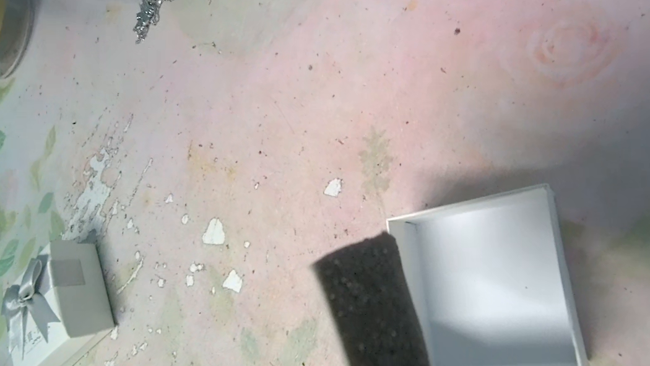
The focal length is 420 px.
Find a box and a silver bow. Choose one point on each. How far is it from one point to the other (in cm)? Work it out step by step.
Box: pixel (71, 285), depth ≈ 31.2 cm
Silver bow: pixel (26, 301), depth ≈ 31.2 cm
Offset in the image plane ≈ 3.6 cm
Depth offset = 31.2 - 31.2 = 0.0 cm
Distance = √(offset in the image plane² + depth offset²) = √(3.6² + 0.0²) = 3.6 cm
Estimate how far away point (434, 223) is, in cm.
21.5
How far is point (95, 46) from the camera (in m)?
0.378
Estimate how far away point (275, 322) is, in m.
0.254
